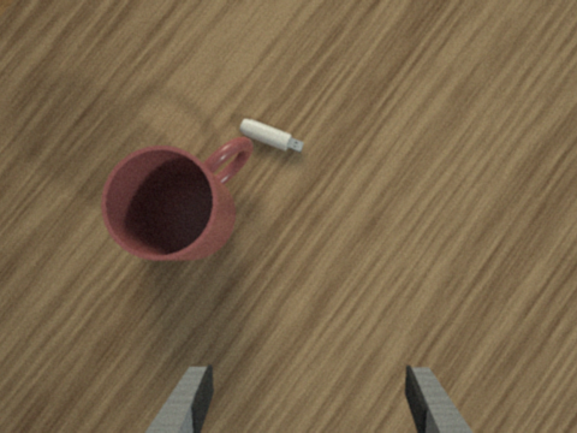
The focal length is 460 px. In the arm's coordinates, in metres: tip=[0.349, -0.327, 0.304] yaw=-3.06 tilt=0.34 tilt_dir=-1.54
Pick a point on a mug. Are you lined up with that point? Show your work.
Mug: pixel (172, 201)
Going straight down, the gripper lands at: (304, 307)
Gap right in the image: about -0.107 m
Gap up in the image: about 0.086 m
Image right, in the arm's axes = (cos(yaw), sin(yaw)) = (cos(-3.06), sin(-3.06)) = (-0.997, -0.082)
Image up, in the arm's axes = (-sin(yaw), cos(yaw)) = (0.082, -0.997)
Move = gap right * image right + gap up * image up = -0.107 * (-0.997, -0.082) + 0.086 * (0.082, -0.997) = (0.114, -0.077) m
Target = tip + move = (0.349, -0.327) + (0.114, -0.077) = (0.463, -0.404) m
Length of the move = sqrt(0.114^2 + (-0.077)^2) = 0.138 m
Lined up (within 0.02 m)? 0.138 >= 0.02, so no
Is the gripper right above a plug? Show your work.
Plug: pixel (269, 135)
Going straight down, the gripper lands at: (304, 307)
Gap right in the image: about -0.029 m
Gap up in the image: about 0.140 m
Image right, in the arm's axes = (cos(yaw), sin(yaw)) = (cos(-3.06), sin(-3.06)) = (-0.997, -0.082)
Image up, in the arm's axes = (-sin(yaw), cos(yaw)) = (0.082, -0.997)
Move = gap right * image right + gap up * image up = -0.029 * (-0.997, -0.082) + 0.140 * (0.082, -0.997) = (0.040, -0.137) m
Target = tip + move = (0.349, -0.327) + (0.040, -0.137) = (0.389, -0.464) m
Length of the move = sqrt(0.040^2 + (-0.137)^2) = 0.143 m
Lined up (within 0.02 m)? 0.143 >= 0.02, so no
